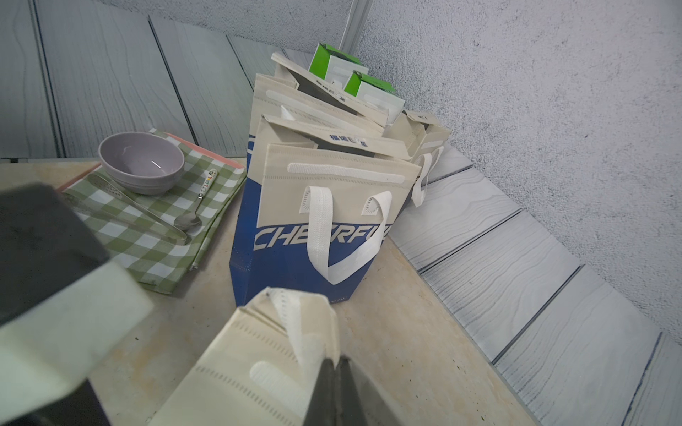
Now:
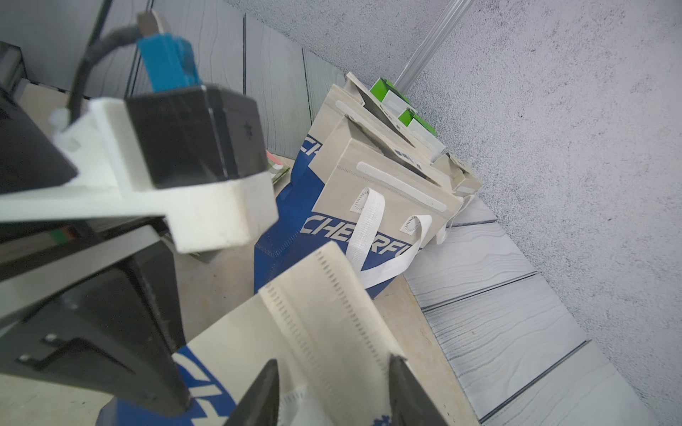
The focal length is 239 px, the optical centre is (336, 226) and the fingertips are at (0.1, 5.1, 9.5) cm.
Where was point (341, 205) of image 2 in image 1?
[288, 211]
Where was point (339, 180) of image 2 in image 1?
[273, 189]
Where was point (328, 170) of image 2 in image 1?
[260, 181]
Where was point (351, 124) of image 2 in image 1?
[271, 125]
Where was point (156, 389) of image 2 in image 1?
out of view
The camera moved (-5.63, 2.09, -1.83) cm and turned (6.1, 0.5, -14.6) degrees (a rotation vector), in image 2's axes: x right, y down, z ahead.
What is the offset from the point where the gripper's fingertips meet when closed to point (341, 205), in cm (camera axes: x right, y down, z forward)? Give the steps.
Same point in image 1: (288, 211)
Lens distortion: small
Corrected for the turn = (288, 211) rotated by (-6.1, -0.5, 14.6) degrees = (288, 224)
Disparity in x = 288 - 341 = -53 px
Pixels from centre = 288 - 336 = -48 px
Depth = (focal length × move right - pixels from centre × move ahead) / disparity = (239 × (-5.63) - (-48) × (-1.83)) / (-53) = (-1345.57 - 87.84) / (-53) = -1433.41 / (-53) = 27.0 cm
Right of the camera ≈ 0.5 cm
Down from the camera ≈ -2.2 cm
From the fingertips = (right, down, depth) - fingertips = (0.5, -2.2, 27.0) - (0.1, 5.1, 9.5) = (0.4, -7.3, 17.5) cm
Would closing now pinch that exact spot? no
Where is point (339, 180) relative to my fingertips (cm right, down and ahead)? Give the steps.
Same point in image 1: (273, 189)
Lens distortion: small
Corrected for the turn = (273, 189) rotated by (-6.1, -0.5, 14.6) degrees = (280, 200)
Disparity in x = 280 - 339 = -59 px
Pixels from centre = 280 - 336 = -56 px
Depth = (focal length × move right - pixels from centre × move ahead) / disparity = (239 × (-5.63) - (-56) × (-1.83)) / (-59) = (-1345.57 - 102.48) / (-59) = -1448.05 / (-59) = 24.5 cm
Right of the camera ≈ 0.3 cm
Down from the camera ≈ -4.4 cm
From the fingertips = (right, down, depth) - fingertips = (0.3, -4.4, 24.5) - (0.1, 5.1, 9.5) = (0.2, -9.5, 15.0) cm
Would closing now pinch that exact spot? no
